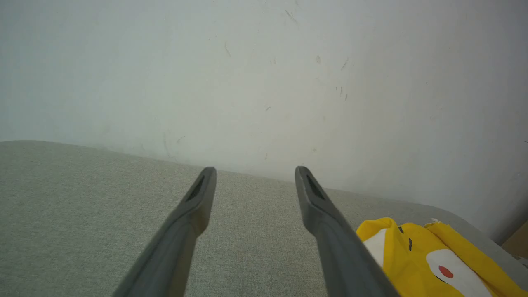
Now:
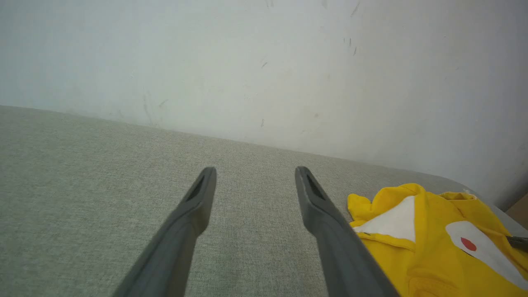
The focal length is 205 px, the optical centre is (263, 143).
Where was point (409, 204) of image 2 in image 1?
[381, 236]
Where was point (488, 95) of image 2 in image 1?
[473, 131]
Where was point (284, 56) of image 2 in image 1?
[285, 101]
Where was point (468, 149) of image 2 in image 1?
[461, 180]
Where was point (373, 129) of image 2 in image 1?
[367, 162]
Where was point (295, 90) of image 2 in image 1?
[294, 129]
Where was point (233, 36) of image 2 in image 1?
[242, 85]
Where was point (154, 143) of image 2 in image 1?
[175, 178]
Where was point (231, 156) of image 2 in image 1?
[238, 190]
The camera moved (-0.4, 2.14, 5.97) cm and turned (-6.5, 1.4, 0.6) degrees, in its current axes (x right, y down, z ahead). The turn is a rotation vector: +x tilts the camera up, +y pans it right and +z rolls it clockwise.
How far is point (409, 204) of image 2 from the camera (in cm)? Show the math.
In image 1: (381, 236)
Lens distortion: small
Corrected for the turn = (381, 236) rotated by (6.5, -1.4, -0.6) degrees = (370, 207)
Parallax in x = 370 - 409 = -39 px
Pixels from centre = 370 - 263 = 107 px
Depth = (focal length * move right - pixels from centre * move ahead) / parallax = (205 * (-0.4) - 107 * 5.97) / (-39) = (-82 - 638.79) / (-39) = -720.79 / (-39) = 18.5 cm
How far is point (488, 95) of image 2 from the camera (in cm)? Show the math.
In image 1: (473, 131)
Lens distortion: too large to triangulate
Depth: about 49.8 cm
